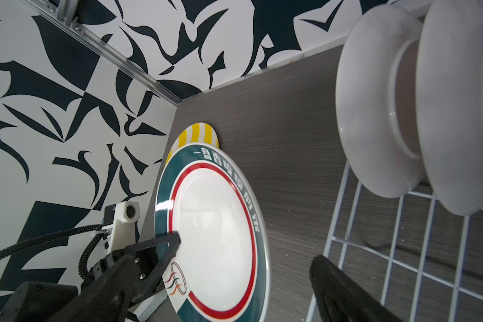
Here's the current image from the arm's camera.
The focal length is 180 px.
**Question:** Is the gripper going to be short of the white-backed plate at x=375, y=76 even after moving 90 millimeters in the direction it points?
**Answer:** Yep

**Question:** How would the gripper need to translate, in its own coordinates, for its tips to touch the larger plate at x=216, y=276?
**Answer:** 17 millimeters left, then 122 millimeters down, then 73 millimeters forward

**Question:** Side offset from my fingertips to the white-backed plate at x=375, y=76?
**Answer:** 132 millimeters right

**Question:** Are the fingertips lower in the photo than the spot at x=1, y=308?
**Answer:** Nope

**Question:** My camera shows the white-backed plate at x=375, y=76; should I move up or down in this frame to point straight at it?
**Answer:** Up

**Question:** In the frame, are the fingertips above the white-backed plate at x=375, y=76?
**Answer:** Nope

